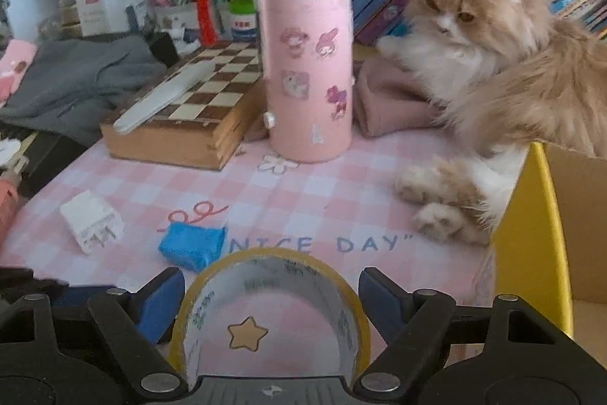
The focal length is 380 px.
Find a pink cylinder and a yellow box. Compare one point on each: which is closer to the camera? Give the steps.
Pink cylinder: pixel (305, 23), depth ≈ 28.1 cm
Yellow box: pixel (587, 243), depth ≈ 15.5 cm
Depths: 15.5 < 28.1
Closer: yellow box
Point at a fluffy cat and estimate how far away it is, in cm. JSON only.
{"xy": [514, 75], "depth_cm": 28.2}
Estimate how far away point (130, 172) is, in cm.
37.7
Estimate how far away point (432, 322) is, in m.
0.074
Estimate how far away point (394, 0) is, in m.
0.460
